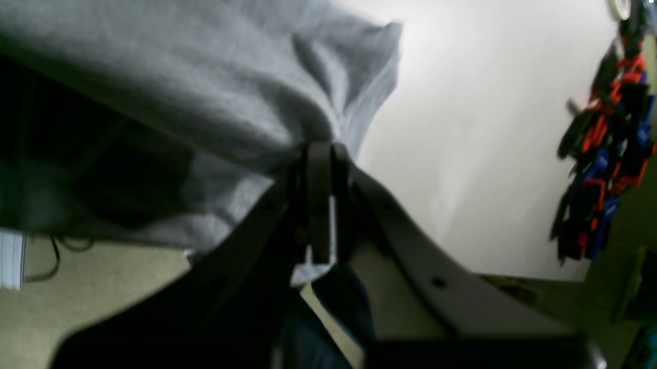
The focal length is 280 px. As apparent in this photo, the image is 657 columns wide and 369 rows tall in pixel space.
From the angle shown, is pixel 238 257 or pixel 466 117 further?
pixel 466 117

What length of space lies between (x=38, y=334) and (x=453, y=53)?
3.998ft

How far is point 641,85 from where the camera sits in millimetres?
478

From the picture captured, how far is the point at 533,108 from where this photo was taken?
1.318 feet

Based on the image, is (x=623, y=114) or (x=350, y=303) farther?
(x=350, y=303)

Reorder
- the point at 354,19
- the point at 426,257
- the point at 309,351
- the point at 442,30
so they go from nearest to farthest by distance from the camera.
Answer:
the point at 426,257 → the point at 354,19 → the point at 442,30 → the point at 309,351

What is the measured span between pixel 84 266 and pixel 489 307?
1.078 metres

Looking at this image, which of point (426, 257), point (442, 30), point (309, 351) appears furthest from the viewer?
point (309, 351)

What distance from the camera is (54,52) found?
12.7 cm

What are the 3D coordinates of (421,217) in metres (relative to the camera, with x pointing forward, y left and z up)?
(0.336, -0.110, -0.038)

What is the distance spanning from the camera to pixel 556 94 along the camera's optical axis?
0.424 metres

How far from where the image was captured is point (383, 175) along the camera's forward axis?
11.27 inches

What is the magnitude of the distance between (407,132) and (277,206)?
0.236 meters

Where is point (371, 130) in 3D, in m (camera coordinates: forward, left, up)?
(0.264, -0.039, 0.051)

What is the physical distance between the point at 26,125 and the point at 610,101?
0.675 meters

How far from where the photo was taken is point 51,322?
0.793 meters

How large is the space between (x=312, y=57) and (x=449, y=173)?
0.234 meters

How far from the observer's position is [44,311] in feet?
2.556

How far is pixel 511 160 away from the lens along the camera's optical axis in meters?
0.407

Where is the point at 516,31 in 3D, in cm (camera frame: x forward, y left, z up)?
(34.5, -23.2, 19.0)

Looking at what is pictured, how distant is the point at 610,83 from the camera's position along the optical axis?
0.461 metres

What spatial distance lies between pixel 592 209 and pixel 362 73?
0.539 metres

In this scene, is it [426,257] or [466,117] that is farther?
[466,117]
